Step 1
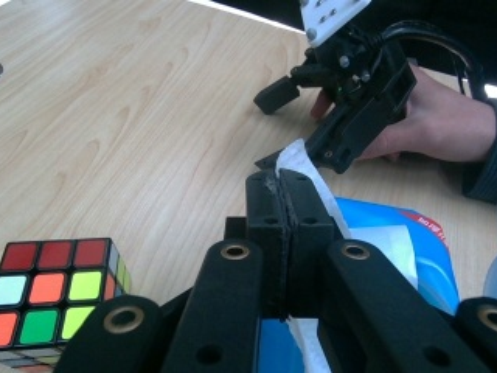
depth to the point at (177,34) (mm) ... 412
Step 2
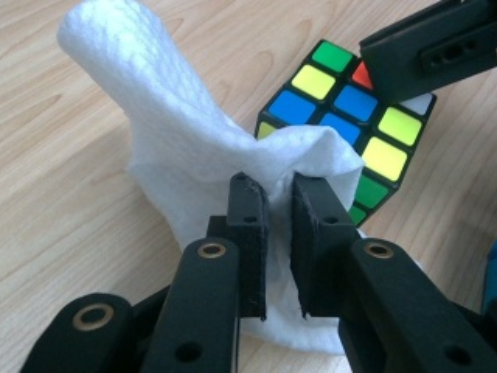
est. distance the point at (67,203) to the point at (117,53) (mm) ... 109
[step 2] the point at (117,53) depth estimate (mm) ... 71
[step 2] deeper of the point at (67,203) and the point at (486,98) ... point at (486,98)
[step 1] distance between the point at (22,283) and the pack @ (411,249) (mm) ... 197
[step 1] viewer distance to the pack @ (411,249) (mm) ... 168
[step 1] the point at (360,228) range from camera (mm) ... 177
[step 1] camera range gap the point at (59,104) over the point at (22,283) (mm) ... 156
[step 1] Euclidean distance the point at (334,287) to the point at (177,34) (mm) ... 413
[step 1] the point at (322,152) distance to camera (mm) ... 246
